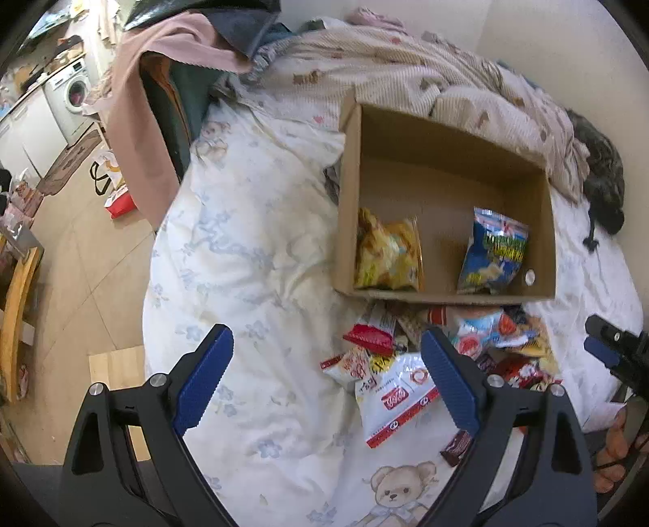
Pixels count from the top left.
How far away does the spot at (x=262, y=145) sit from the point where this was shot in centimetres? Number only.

40.8

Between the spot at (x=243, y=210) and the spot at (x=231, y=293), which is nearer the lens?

spot at (x=231, y=293)

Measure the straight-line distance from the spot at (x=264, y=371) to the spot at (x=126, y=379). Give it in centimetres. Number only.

52.3

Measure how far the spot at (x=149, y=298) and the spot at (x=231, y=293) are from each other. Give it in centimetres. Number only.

11.8

